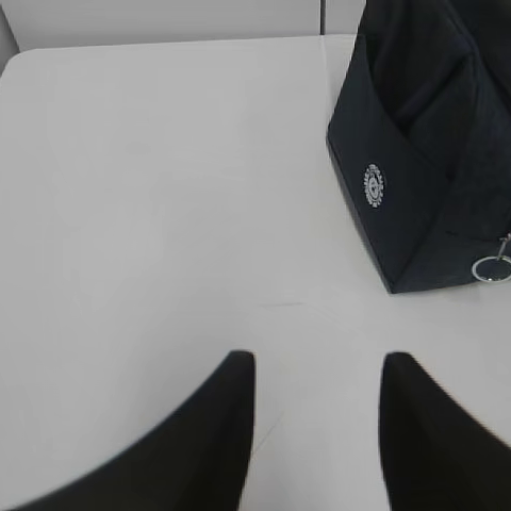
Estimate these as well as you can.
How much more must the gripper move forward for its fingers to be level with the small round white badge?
To be level with the small round white badge, the gripper must still advance 26.8 cm.

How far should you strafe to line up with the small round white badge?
Relative to the jaws, the side-to-side position of the small round white badge is 4.4 cm to the right.

